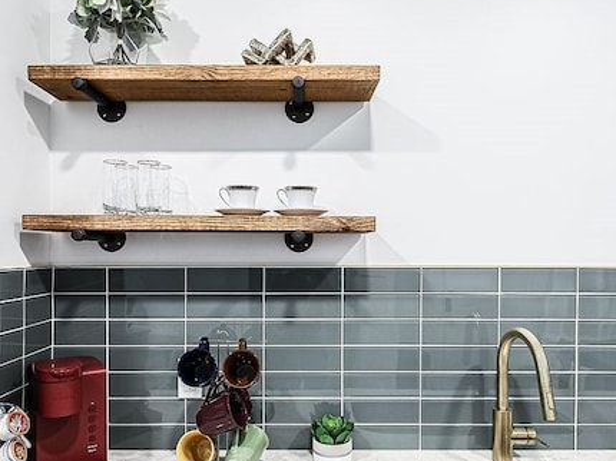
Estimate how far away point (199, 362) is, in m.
1.573
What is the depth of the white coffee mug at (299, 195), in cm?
145.7
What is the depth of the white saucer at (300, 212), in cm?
145.7
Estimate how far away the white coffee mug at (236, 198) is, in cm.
145.5
